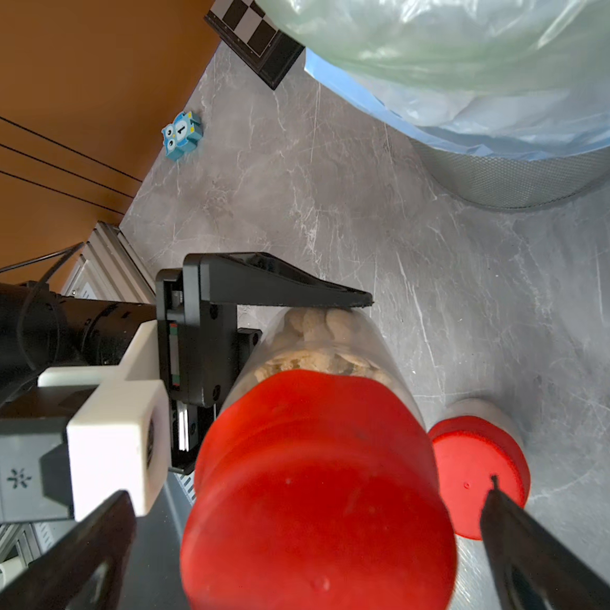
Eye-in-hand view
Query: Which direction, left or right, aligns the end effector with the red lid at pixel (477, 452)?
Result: From what I can see, right.
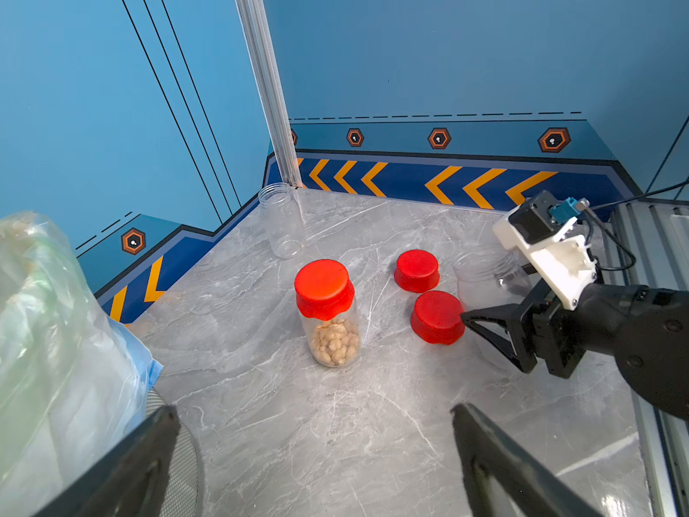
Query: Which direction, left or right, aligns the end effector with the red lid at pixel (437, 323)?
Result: From what I can see, right.
